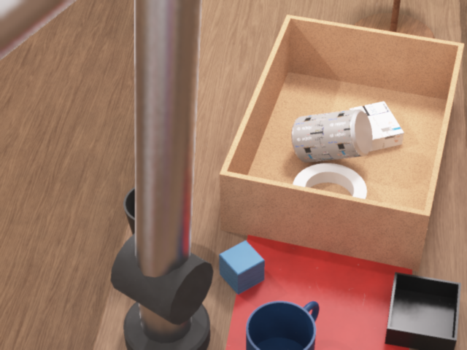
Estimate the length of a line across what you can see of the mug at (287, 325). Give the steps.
Physical size ~ 8.9 cm
Edges: (246, 325), (315, 325)
Size in pixels = 315 - 246 = 69 px
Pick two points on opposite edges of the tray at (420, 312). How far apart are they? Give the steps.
Physical size ~ 9.4 cm
Edges: (390, 308), (458, 318)
Size in pixels = sqrt((458 - 390)**2 + (318 - 308)**2) = 69 px
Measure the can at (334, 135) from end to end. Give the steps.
Physical size ~ 12.5 cm
Edges: (292, 141), (372, 131)
Size in pixels = sqrt((372 - 292)**2 + (141 - 131)**2) = 81 px
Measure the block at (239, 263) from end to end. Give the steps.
Physical size ~ 6.2 cm
Edges: (231, 248), (252, 285)
Size in pixels = sqrt((252 - 231)**2 + (285 - 248)**2) = 43 px
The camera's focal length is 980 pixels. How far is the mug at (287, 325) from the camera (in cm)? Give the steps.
Distance from the camera = focal length * physical size / size in pixels = 980 * 8.9 / 69 = 126.4 cm
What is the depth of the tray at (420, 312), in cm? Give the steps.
Distance from the camera = focal length * physical size / size in pixels = 980 * 9.4 / 69 = 133.5 cm
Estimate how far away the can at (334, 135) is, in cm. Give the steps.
Distance from the camera = focal length * physical size / size in pixels = 980 * 12.5 / 81 = 151.2 cm
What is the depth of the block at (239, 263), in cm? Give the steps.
Distance from the camera = focal length * physical size / size in pixels = 980 * 6.2 / 43 = 141.3 cm
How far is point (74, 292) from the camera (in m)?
2.25
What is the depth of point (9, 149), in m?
2.59
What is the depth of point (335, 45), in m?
1.68
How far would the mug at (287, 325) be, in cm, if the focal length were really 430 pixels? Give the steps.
Distance from the camera = focal length * physical size / size in pixels = 430 * 8.9 / 69 = 55.5 cm
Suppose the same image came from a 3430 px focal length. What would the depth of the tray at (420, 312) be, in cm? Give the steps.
Distance from the camera = focal length * physical size / size in pixels = 3430 * 9.4 / 69 = 467.3 cm
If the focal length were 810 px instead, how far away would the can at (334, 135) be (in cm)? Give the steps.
Distance from the camera = focal length * physical size / size in pixels = 810 * 12.5 / 81 = 125.0 cm
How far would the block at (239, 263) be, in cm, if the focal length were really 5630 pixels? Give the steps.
Distance from the camera = focal length * physical size / size in pixels = 5630 * 6.2 / 43 = 811.8 cm
